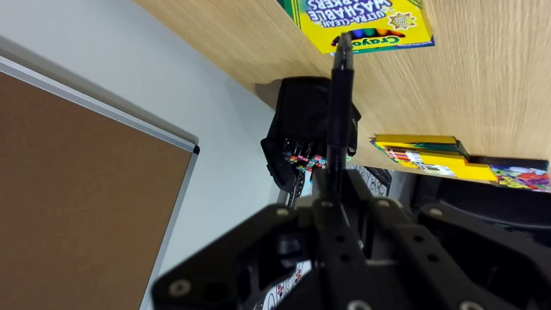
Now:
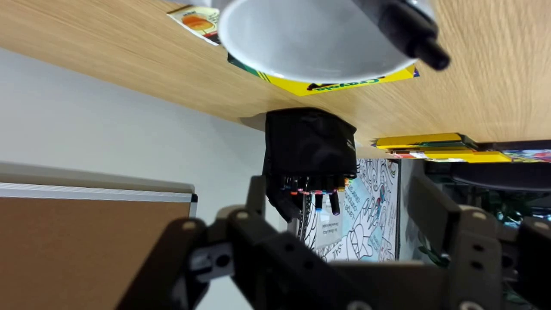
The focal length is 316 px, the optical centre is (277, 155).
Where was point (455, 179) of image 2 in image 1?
[440, 202]
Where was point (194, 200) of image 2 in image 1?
[196, 152]
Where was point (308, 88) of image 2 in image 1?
[332, 43]
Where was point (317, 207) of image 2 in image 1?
[311, 179]
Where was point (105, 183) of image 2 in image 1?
[120, 106]
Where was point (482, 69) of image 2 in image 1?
[490, 46]
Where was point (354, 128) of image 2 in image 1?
[359, 115]
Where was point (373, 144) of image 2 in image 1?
[372, 140]
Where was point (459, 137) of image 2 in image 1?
[454, 141]
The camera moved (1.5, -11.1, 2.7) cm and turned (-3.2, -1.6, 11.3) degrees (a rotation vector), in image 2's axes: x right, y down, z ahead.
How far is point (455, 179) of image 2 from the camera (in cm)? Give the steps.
Same point in image 1: (440, 202)
Lens distortion: small
With the camera's turn undone = (440, 202) rotated by (3.2, 1.6, -11.3) degrees = (455, 151)
Shift in y = 151 - 179 = -28 px
Pixels from centre = 151 - 155 = -4 px
Depth = (focal length * move down - pixels from centre * move ahead) / shift = (316 * (-11.1) - (-4) * 2.7) / (-28) = (-3507.6 - (-10.8)) / (-28) = -3496.8 / (-28) = 124.9 cm
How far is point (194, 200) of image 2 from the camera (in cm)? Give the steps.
Same point in image 1: (196, 152)
Lens distortion: small
With the camera's turn undone = (196, 152) rotated by (3.2, 1.6, -11.3) degrees = (204, 150)
Shift in y = 150 - 200 = -50 px
Pixels from centre = 150 - 155 = -5 px
Depth = (focal length * move down - pixels from centre * move ahead) / shift = (316 * (-11.1) - (-5) * 2.7) / (-50) = (-3507.6 - (-13.5)) / (-50) = -3494.1 / (-50) = 69.9 cm
